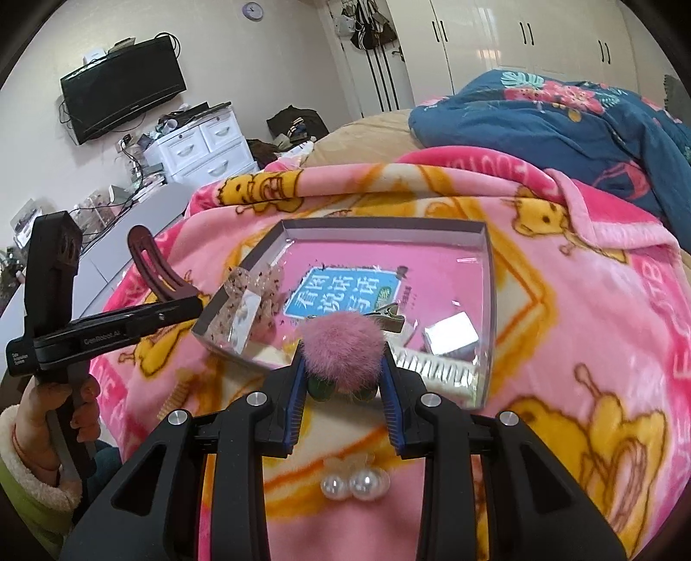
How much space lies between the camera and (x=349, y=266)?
0.338 metres

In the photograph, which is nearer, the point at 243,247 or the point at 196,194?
the point at 243,247

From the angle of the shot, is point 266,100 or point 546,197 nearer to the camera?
point 546,197

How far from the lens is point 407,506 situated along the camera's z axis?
13.3 cm

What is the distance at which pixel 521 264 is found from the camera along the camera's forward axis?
26.2 centimetres

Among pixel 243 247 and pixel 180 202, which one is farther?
pixel 180 202

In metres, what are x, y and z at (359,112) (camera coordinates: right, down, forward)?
(0.213, -2.199, 2.883)

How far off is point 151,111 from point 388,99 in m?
2.572

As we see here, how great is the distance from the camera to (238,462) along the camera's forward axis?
0.051 m

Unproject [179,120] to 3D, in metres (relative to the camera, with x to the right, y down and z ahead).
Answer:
(-0.934, -0.929, 1.077)

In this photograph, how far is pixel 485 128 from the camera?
39.0 cm

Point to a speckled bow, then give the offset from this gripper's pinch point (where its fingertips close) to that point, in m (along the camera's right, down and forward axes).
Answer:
[248,302], offset (-0.101, -0.017, 0.138)

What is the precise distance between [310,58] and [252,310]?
3.078m

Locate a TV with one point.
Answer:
(121, 90)

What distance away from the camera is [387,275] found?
0.306m

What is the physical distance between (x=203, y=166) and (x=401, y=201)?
1.294 metres

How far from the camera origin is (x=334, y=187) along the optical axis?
1.484 ft

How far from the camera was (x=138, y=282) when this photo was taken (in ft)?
1.403

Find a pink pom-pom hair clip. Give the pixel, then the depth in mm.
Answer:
(340, 347), 103 mm

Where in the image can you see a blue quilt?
(561, 116)

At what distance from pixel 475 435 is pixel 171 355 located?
1.186 ft
